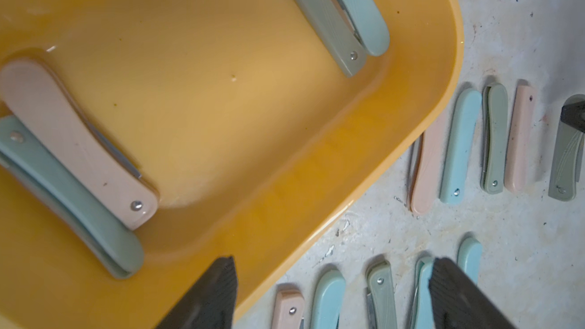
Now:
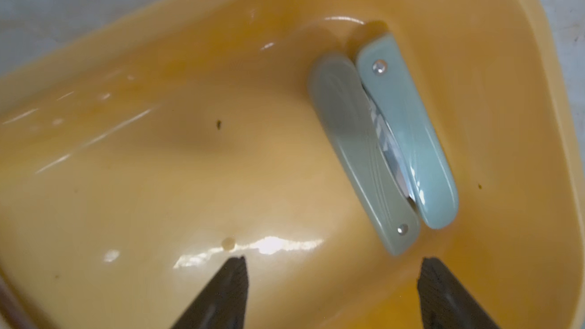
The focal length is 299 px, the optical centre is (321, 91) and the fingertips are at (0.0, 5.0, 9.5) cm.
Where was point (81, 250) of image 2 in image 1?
[132, 85]
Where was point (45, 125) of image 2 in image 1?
out of view
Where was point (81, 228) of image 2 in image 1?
[130, 69]
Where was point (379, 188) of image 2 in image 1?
[333, 26]
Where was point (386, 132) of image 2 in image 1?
out of view
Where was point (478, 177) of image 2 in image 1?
[395, 5]
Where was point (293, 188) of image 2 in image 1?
[273, 34]
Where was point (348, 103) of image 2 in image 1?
out of view
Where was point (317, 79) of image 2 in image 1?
out of view
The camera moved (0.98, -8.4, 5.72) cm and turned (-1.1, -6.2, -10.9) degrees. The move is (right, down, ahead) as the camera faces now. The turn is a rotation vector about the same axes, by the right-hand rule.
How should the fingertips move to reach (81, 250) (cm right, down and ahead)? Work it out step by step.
Same point in image 1: (132, 85)
Lens distortion: small
Without the rotation = (132, 85) rotated by (1.1, 6.2, 10.9) degrees = (179, 49)
Disparity in y = 49 - 250 = -201 px
Pixels from centre = 49 - 91 = -42 px
Depth = (focal length × move down - pixels from centre × move ahead) / disparity = (299 × (-8.4) - (-42) × 5.72) / (-201) = (-2511.6 - (-240.24)) / (-201) = -2271.36 / (-201) = 11.3 cm
Right of the camera ≈ -9.1 cm
Down from the camera ≈ 5.6 cm
Offset = (right, down, depth) - fingertips = (-9.1, 5.6, 11.3) - (0.0, 5.0, 9.5) = (-9.1, 0.6, 1.8) cm
Between the fingers? no
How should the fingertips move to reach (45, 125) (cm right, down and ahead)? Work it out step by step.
Same point in image 1: out of view, so can't triangulate
Depth by eye ≈ 10.7 cm
Right of the camera = (x - centre x) × depth / focal length = (45 - 321) × 10.7 / 299 = -9.9 cm
Down from the camera = (y - centre y) × depth / focal length = (125 - 91) × 10.7 / 299 = 1.2 cm
Offset = (right, down, depth) - fingertips = (-9.9, 1.2, 10.7) - (0.0, 5.0, 9.5) = (-9.9, -3.8, 1.2) cm
Between the fingers? no
